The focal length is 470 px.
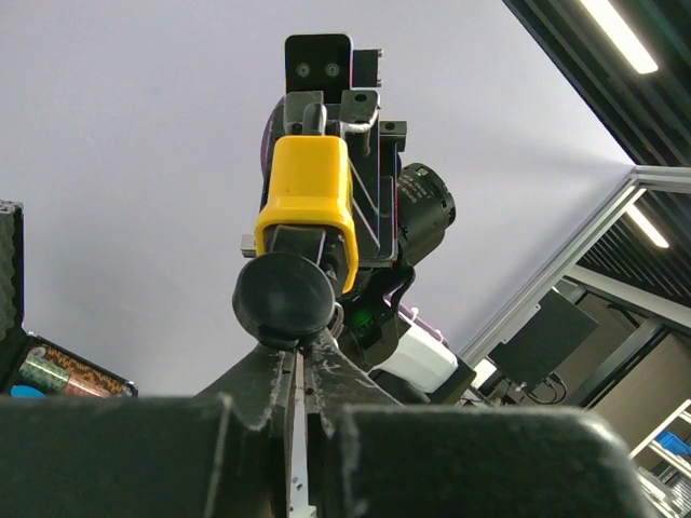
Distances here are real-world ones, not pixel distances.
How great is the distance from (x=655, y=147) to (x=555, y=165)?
2.95 metres

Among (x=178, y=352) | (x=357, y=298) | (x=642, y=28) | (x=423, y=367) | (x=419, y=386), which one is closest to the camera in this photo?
(x=357, y=298)

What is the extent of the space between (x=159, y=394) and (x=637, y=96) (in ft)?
11.22

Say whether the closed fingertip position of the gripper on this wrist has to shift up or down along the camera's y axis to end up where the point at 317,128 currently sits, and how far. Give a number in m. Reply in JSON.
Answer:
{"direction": "up", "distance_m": 0.065}

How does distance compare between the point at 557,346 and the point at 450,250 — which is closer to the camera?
the point at 450,250

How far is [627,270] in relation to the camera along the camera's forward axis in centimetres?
469.2

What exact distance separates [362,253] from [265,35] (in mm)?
657

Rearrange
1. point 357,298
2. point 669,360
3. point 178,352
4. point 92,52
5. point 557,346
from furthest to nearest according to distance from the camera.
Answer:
point 669,360
point 557,346
point 178,352
point 92,52
point 357,298

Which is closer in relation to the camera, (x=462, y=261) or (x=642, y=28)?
(x=462, y=261)

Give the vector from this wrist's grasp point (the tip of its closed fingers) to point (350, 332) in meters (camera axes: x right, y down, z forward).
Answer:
(0.018, 0.036, 0.205)

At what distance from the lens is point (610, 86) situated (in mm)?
3216

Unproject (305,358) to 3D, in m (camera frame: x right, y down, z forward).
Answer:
(-0.009, 0.023, 0.105)

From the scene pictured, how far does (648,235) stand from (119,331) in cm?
442.9

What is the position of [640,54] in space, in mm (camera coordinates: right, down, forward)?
(1723, -1200, 2874)

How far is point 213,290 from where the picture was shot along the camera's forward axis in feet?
2.71

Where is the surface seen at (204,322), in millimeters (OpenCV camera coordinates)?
(-261, 117, 836)

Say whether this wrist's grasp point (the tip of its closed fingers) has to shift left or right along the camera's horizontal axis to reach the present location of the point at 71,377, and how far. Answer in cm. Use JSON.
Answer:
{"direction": "left", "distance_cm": 40.7}

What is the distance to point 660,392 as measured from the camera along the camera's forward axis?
453.5 cm

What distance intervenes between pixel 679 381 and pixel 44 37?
5.39 metres

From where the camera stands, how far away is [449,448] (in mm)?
33

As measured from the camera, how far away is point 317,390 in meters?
0.08

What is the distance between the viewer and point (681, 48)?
2.67 m

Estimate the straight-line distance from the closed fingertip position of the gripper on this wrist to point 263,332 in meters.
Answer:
0.04

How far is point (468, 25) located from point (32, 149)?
0.75 m

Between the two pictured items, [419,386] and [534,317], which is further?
[534,317]

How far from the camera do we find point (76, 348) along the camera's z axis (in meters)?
0.80

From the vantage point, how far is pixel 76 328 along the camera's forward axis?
788 mm
